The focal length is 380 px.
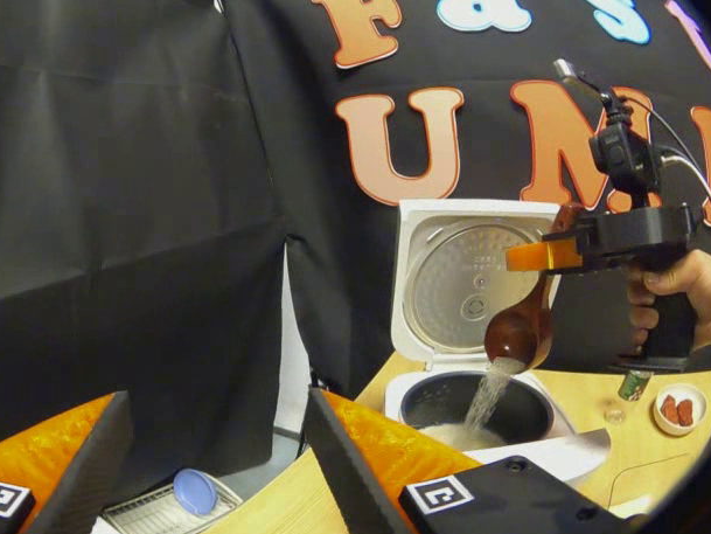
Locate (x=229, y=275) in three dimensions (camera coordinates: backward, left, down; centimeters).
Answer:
(-83.7, 29.4, 2.3)

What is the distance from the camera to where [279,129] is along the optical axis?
1.024 metres

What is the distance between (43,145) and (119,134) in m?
0.168

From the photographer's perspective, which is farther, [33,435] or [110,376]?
[110,376]

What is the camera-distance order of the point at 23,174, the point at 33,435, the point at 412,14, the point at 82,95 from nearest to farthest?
the point at 33,435 → the point at 23,174 → the point at 82,95 → the point at 412,14

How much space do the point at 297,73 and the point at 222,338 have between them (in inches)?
35.19

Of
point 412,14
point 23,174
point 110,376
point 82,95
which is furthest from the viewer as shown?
point 412,14

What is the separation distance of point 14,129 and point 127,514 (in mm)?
1427

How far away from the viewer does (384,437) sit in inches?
4.55

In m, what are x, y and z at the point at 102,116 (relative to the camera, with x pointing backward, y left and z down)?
(-0.474, 0.407, -0.299)

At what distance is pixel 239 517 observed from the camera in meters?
0.372

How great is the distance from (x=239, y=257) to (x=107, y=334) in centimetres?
42.6

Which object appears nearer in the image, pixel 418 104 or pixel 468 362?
pixel 468 362

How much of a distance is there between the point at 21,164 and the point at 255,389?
1.046 metres

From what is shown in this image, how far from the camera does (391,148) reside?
3.025 ft

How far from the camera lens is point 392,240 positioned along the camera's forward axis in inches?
39.53

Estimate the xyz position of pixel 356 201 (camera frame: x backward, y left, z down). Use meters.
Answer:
(-1.034, -0.008, -0.203)

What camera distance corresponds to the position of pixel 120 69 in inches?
20.32

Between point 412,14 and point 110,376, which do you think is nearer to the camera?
point 110,376

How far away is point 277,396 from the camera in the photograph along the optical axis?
1274 millimetres

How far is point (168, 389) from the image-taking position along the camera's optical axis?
28.31 inches

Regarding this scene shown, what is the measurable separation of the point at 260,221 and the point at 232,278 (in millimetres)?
215

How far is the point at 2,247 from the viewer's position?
0.307 meters
